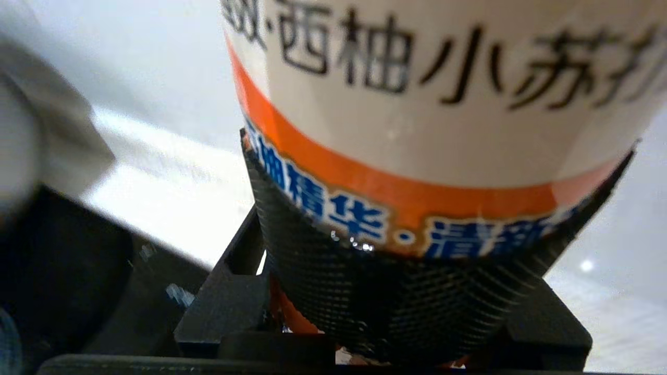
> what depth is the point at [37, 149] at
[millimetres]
238
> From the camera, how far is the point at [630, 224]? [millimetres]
186
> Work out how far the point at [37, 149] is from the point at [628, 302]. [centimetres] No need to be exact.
41
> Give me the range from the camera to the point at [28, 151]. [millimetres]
231
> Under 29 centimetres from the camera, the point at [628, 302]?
Yes.
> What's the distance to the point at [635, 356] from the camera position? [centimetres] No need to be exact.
21
